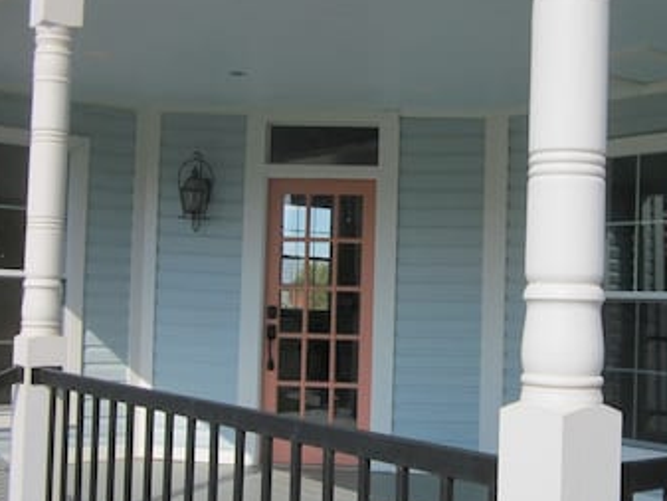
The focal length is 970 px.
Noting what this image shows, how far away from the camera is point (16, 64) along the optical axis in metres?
5.76

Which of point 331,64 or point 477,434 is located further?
point 477,434

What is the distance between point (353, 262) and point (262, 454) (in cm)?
433

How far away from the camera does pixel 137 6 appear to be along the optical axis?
4448 millimetres

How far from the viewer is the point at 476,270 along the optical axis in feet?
21.0

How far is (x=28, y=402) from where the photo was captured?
3276mm

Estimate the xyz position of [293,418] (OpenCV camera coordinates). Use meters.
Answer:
(-0.09, 0.38, 2.20)

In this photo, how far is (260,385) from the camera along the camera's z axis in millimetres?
6529

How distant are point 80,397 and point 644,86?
12.1ft

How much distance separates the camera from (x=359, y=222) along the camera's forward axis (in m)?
6.57

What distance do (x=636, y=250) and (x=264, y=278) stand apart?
2467mm

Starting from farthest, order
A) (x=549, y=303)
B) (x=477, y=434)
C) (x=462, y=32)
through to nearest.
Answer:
(x=477, y=434) → (x=462, y=32) → (x=549, y=303)

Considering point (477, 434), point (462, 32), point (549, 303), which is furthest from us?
point (477, 434)

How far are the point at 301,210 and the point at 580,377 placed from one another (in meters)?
5.17

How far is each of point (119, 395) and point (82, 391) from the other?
0.27m

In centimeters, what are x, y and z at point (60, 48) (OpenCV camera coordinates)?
(-89, -66, 326)

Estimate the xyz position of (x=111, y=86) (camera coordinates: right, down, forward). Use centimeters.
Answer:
(-138, -103, 623)

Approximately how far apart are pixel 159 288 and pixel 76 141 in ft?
3.70

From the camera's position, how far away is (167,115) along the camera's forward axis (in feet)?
22.4

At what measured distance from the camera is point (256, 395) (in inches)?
257

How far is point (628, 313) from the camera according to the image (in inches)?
218

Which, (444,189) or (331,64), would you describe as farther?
(444,189)
